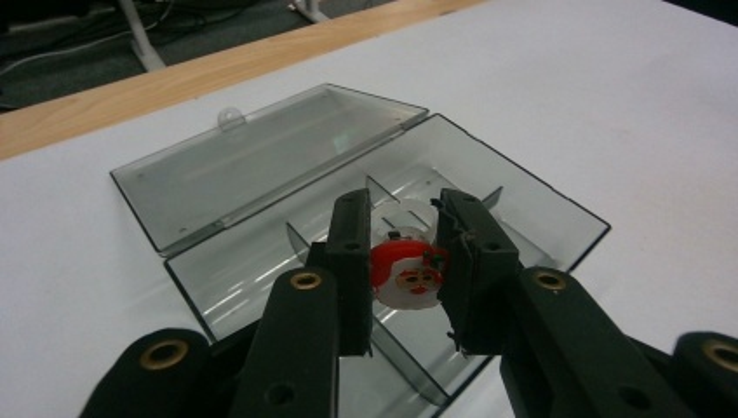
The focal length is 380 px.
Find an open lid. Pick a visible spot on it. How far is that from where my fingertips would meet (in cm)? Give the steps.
Where the fingertips would meet: pixel (401, 234), depth ≈ 11.4 cm
Open lid: pixel (261, 157), depth ≈ 27.3 cm
Forward = object depth - fingertip depth = 27.3 - 11.4 = 15.9 cm
Right of the fingertips ≈ -8.7 cm
Down from the fingertips ≈ -4.5 cm
Distance = √(forward² + right² + down²) = √(15.9² + (-8.7)² + (-4.5)²) = 18.7 cm
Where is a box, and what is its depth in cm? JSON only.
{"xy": [523, 197], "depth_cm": 22.5}
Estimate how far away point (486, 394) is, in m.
0.18
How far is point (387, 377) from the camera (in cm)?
18.2
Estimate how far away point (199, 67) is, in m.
0.38
